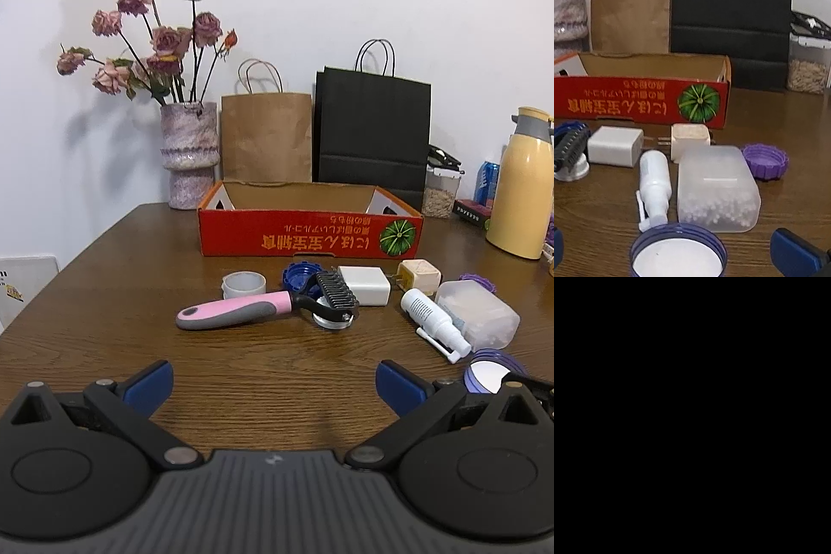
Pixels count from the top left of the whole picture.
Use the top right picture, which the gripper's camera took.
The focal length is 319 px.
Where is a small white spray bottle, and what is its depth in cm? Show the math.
Position in the image: (653, 184)
Endpoints: (636, 191), (671, 188)
Size in the image = √((671 - 636)² + (191 - 188)²) = 35 px
Physical size ≈ 3.1 cm
Distance from the camera = focal length × physical size / size in the image = 319 × 3.1 / 35 = 28.3 cm
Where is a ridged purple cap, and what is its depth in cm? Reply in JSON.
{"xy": [765, 161], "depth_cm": 32.4}
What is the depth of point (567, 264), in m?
0.216
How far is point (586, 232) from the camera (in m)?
0.248
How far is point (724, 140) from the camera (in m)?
0.417
